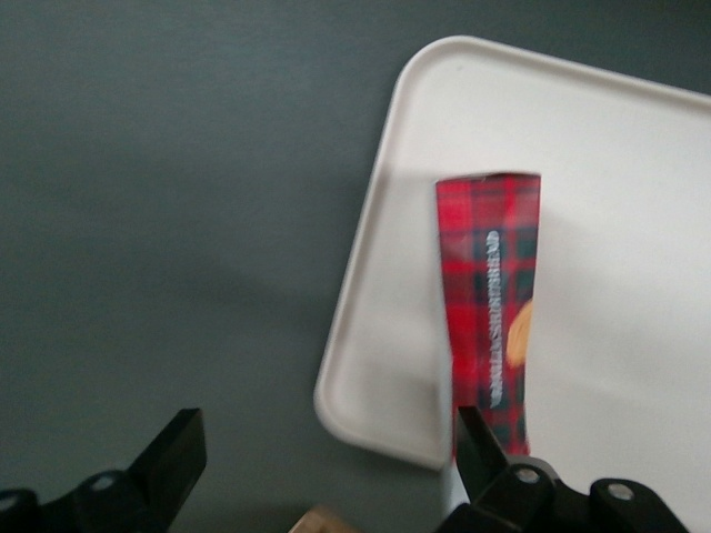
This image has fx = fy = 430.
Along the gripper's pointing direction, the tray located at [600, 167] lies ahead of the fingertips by 107 millimeters.
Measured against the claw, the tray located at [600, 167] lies right.
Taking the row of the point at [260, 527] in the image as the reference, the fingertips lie above it.
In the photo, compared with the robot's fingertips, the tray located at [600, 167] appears higher.
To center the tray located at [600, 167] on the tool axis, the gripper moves 156 millimeters to the right and 98 millimeters up.
